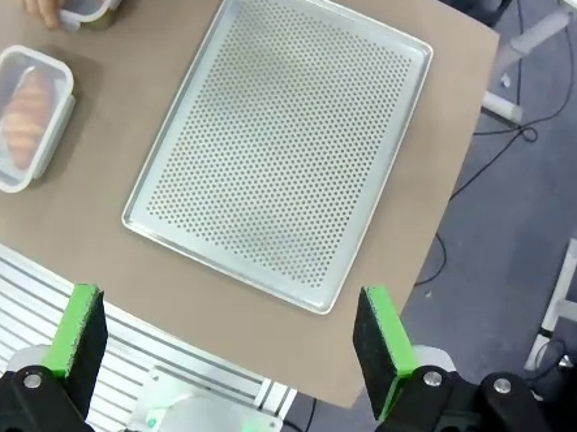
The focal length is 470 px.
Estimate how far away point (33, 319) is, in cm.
77.0
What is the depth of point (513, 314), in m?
1.413
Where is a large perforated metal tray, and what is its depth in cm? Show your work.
Location: (291, 133)
Opposite edges: (222, 272), (340, 6)
Size in pixels = √((340 - 222)² + (272 - 6)²) = 291 px
Real size ≈ 40.9 cm
Distance from the camera = focal length × real size / size in pixels = 470 × 40.9 / 291 = 66.1 cm
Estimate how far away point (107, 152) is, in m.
0.651
